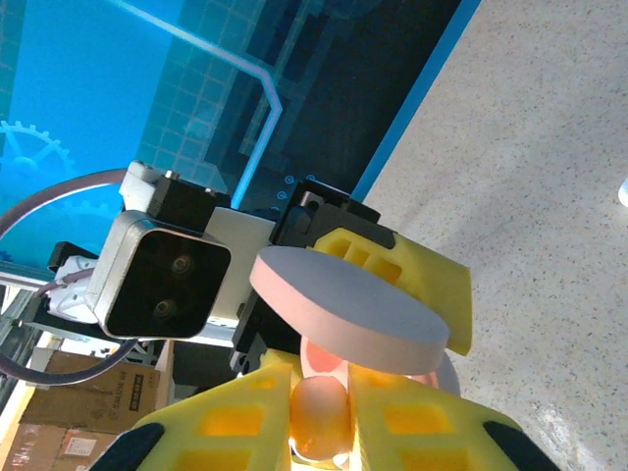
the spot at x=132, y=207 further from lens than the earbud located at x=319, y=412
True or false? True
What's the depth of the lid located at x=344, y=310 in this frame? Approximately 8.4 centimeters
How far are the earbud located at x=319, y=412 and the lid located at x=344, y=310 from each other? Approximately 2.2 centimeters
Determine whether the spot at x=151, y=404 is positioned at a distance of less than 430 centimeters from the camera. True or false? True
